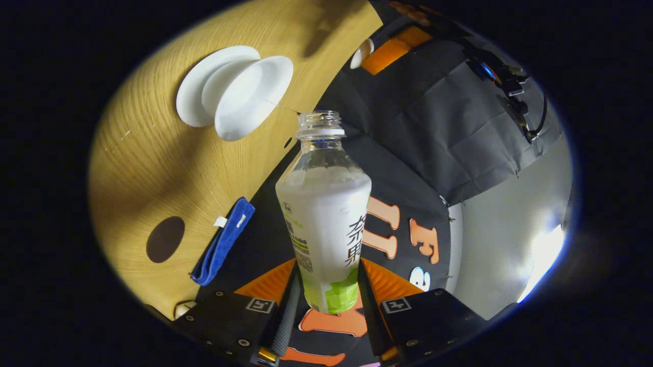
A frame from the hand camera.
<question>Work out how far pixel [379, 104] is from the camera's viewpoint.
[1] 78.4 cm [2] 43.8 cm [3] 24.5 cm</question>
<answer>1</answer>
<question>between pixel [247, 160] and pixel [424, 232] which is further from camera
[1] pixel [247, 160] [2] pixel [424, 232]</question>
<answer>2</answer>
<question>Any idea how far pixel [342, 88] is from pixel [247, 160]?
[1] 44.2 cm [2] 72.6 cm</question>
<answer>2</answer>
<question>Work out how far pixel [342, 88] is from the camera's viewpoint.
[1] 49.6 cm [2] 74.0 cm</question>
<answer>2</answer>
